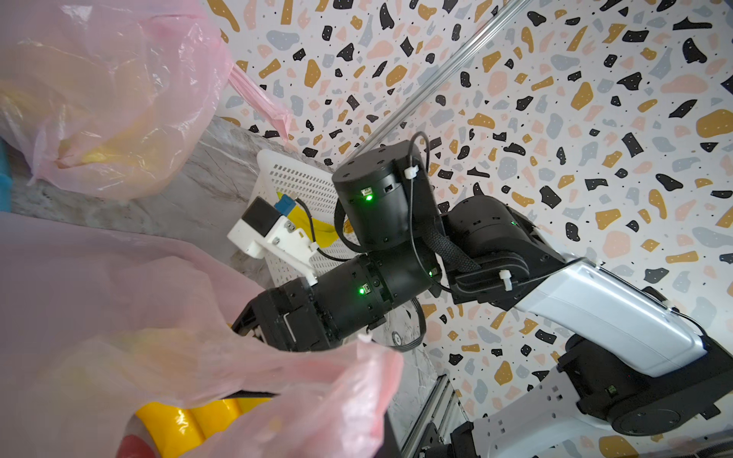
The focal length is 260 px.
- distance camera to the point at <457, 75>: 77 cm
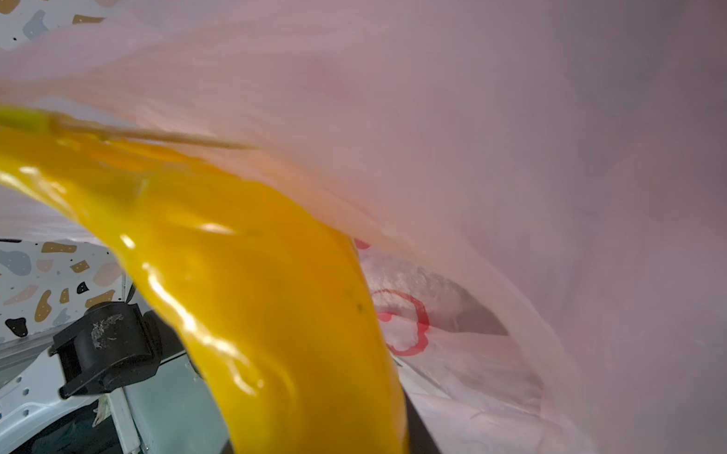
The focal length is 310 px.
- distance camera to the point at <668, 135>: 15 cm
